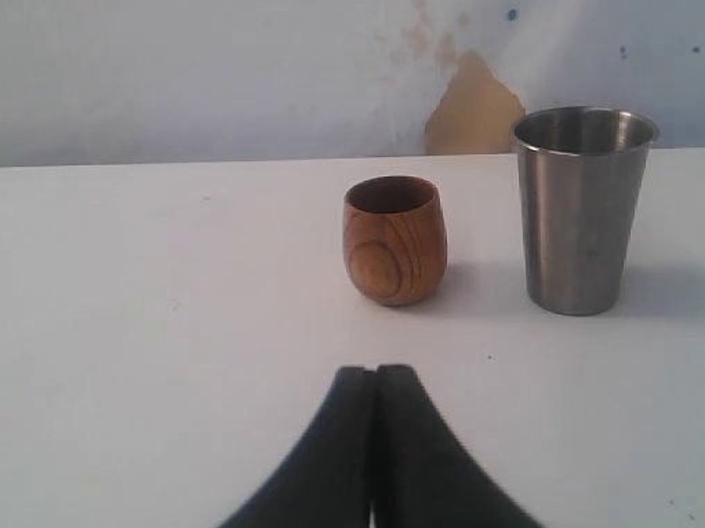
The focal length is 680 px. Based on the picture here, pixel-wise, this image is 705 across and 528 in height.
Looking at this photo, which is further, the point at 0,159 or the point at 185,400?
the point at 0,159

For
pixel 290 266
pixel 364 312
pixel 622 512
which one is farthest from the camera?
pixel 290 266

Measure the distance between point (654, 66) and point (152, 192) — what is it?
522 millimetres

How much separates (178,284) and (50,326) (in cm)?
9.1

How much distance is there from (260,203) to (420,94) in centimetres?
21.7

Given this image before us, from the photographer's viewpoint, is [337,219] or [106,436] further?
[337,219]

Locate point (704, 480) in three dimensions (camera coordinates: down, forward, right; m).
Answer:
(0.101, 0.324, 0.164)

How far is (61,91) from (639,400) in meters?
0.684

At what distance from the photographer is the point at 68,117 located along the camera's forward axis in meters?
0.790

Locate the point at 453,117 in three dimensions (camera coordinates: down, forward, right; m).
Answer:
(-0.160, 0.731, 0.110)

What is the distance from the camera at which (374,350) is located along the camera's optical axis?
42.9 centimetres

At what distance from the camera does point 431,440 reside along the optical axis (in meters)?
0.094

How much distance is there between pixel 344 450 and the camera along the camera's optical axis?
89 mm

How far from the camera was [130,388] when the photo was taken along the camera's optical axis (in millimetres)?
418

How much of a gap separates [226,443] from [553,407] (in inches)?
6.96

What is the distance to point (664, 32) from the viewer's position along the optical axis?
654 mm

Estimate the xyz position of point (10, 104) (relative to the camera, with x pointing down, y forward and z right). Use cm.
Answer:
(-18.6, 79.0, -39.6)

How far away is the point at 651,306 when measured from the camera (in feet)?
1.462

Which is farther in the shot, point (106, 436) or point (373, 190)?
point (373, 190)

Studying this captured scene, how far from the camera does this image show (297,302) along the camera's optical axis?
48.6 centimetres

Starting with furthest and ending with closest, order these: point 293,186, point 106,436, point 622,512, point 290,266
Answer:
1. point 293,186
2. point 290,266
3. point 106,436
4. point 622,512

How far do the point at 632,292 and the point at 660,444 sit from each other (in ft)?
0.464

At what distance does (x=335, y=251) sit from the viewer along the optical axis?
54.7 cm
